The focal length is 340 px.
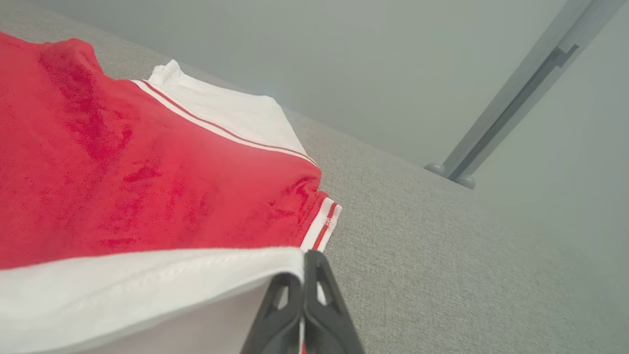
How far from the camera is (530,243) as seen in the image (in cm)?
35.8

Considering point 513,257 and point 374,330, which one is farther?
point 513,257

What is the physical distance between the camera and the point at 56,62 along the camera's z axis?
24.7 centimetres

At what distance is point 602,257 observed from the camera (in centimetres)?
75.6

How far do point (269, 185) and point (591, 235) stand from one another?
79.5 centimetres

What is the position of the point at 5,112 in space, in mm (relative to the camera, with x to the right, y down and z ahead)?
(-198, -42, 208)

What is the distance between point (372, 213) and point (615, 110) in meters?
0.55

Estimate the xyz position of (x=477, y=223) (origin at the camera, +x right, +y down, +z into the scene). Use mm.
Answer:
(159, 46, 341)

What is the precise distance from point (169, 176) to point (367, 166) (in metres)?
0.19

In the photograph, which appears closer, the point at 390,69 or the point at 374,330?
the point at 374,330

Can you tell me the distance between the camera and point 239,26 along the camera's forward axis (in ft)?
1.97

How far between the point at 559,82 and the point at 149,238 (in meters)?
0.65

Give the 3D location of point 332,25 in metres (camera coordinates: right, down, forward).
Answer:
(0.029, -0.245, 0.579)

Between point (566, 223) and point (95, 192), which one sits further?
point (566, 223)

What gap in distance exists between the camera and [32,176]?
0.596 ft

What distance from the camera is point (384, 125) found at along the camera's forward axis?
0.67m

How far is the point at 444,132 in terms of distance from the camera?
2.168 ft

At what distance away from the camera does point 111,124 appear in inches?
8.44

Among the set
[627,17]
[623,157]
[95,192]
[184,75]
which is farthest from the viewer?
[623,157]

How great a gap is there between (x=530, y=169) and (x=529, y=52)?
22.0 cm

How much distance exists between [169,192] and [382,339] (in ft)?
0.51

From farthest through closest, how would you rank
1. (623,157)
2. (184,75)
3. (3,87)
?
(623,157) > (184,75) > (3,87)

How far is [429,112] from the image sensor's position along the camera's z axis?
2.107 feet
